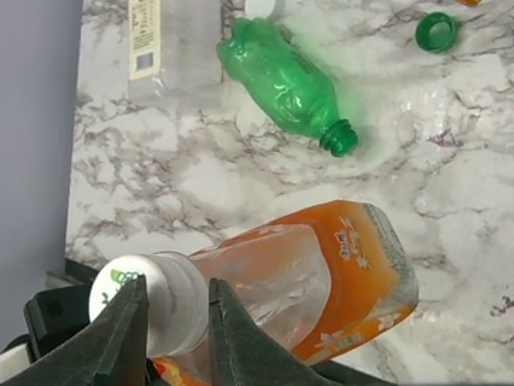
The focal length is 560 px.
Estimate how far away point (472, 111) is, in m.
0.42
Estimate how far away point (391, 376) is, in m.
0.48
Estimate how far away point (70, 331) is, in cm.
26.5
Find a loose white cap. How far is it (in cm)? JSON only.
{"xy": [260, 2], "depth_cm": 54.7}
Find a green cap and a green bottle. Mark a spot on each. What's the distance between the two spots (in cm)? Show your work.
Green cap: pixel (438, 29), depth ≈ 43.0 cm
Green bottle: pixel (286, 91), depth ≈ 47.8 cm
Offset across the image ≈ 11.8 cm
Depth offset = 47.8 - 43.0 = 4.8 cm
Straight-line distance = sqrt(offset across the image^2 + depth offset^2) = sqrt(11.8^2 + 4.8^2) = 12.7 cm
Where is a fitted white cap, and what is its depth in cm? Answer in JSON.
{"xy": [173, 293], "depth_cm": 15.5}
